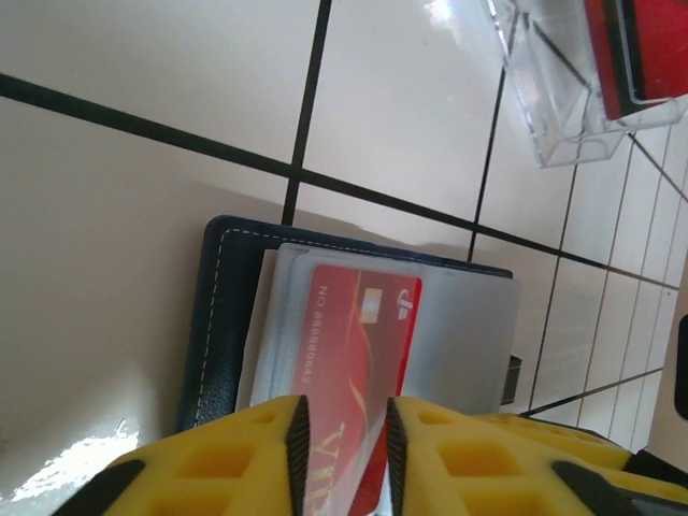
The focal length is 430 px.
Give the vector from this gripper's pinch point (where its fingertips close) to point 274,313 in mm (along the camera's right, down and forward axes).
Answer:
(-18, -21, 13)

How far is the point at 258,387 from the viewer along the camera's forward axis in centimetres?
10.7

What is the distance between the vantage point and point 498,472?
6.8cm

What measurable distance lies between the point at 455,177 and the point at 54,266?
14.1cm

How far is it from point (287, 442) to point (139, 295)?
0.052m

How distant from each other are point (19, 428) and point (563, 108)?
0.865 feet

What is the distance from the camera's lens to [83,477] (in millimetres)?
95

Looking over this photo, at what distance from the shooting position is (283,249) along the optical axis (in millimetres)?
107

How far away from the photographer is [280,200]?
0.119 metres

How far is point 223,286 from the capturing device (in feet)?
0.327

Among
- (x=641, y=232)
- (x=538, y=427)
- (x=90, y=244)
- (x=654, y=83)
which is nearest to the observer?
(x=90, y=244)

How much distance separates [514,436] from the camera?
7.1 cm

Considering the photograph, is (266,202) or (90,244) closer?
(90,244)

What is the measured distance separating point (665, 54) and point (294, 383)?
204 millimetres

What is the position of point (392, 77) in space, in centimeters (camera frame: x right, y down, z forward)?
(1.7, -6.1, 14.2)

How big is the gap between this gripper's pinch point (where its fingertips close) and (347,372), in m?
0.034

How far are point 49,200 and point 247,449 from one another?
0.062m

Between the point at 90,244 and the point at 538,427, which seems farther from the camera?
the point at 538,427

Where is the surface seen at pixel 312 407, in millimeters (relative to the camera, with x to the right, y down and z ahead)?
(-8, 42, 120)

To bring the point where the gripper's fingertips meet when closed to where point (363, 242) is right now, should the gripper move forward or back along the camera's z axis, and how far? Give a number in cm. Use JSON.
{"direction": "forward", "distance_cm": 4.2}

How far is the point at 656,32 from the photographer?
0.574ft

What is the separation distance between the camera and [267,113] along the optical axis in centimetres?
11.3

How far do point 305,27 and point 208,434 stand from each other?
0.105 meters

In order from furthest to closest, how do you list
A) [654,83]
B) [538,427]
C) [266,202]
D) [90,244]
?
[654,83] → [538,427] → [266,202] → [90,244]

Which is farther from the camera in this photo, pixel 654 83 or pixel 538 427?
pixel 654 83

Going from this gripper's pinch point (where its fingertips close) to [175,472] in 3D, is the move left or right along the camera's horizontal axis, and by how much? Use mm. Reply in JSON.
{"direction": "left", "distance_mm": 26}

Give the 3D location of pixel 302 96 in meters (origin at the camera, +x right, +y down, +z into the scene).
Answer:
(-0.011, -0.046, 0.119)
